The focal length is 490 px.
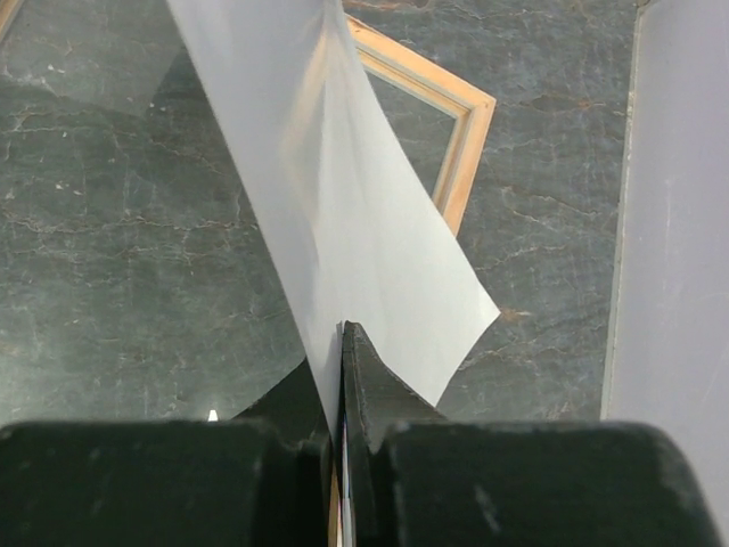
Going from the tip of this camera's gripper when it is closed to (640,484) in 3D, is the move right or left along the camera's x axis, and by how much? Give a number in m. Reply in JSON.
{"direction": "right", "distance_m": 0.024}

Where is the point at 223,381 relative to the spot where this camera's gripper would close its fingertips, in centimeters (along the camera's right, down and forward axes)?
(-8.4, 5.1, 16.3)

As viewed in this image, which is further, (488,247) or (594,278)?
(594,278)

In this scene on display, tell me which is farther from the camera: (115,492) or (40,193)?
(40,193)

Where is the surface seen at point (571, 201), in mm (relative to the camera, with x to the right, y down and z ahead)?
(179, -63, 433)

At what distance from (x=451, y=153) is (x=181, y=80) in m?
0.20

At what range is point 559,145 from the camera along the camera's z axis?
0.43 meters

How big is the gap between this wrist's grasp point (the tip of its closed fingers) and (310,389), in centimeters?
5.9

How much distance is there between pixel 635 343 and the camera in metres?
0.44

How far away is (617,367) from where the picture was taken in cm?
43.4

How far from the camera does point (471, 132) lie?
0.38 m

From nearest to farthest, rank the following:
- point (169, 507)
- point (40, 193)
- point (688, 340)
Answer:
point (169, 507)
point (40, 193)
point (688, 340)

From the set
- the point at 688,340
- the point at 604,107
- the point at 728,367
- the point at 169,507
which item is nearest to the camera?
the point at 169,507

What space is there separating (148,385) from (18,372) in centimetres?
7.1

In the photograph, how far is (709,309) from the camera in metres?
0.41

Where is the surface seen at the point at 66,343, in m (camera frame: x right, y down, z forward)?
(-0.176, 0.041, 0.282)

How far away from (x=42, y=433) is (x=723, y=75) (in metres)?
0.56

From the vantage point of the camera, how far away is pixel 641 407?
0.43 meters

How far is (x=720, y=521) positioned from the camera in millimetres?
367

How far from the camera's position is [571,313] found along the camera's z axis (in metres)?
0.42

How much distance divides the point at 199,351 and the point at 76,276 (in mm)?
86

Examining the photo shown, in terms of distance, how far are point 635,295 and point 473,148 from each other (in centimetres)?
21.1

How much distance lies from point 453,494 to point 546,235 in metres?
0.42

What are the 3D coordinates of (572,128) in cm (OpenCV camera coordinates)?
(18.5, -12.9, 44.2)

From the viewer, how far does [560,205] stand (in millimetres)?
428

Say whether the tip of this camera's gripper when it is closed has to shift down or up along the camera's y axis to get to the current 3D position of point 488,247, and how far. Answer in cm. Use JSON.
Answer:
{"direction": "up", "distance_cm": 3.8}

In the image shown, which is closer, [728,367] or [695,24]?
[728,367]
